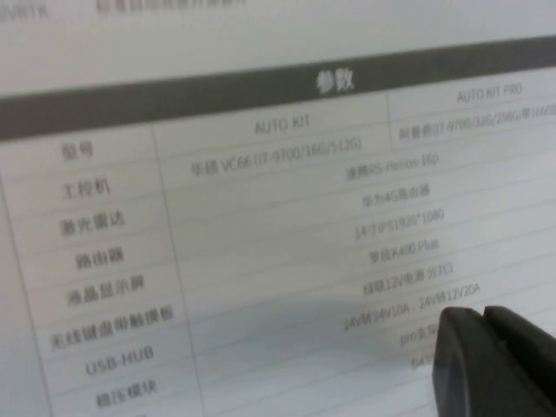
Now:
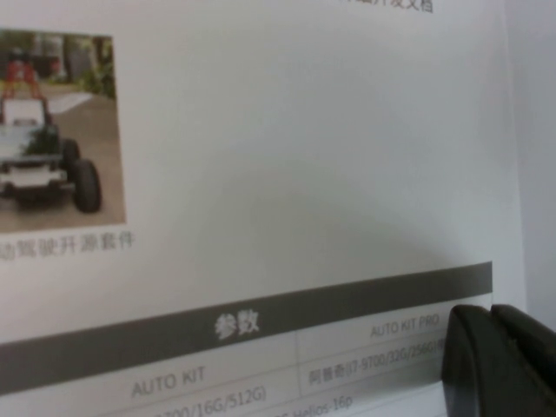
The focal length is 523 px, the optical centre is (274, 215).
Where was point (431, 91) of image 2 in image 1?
out of view
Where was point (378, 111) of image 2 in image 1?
out of view
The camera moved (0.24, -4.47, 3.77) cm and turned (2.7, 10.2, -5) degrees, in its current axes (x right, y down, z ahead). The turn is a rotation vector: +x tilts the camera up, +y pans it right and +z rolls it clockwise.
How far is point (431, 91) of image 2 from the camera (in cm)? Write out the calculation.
In image 1: out of view, so can't triangulate
Estimated depth ~ 12.0 cm
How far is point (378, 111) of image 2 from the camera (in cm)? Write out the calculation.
In image 1: out of view, so can't triangulate
Estimated depth ~ 11.4 cm
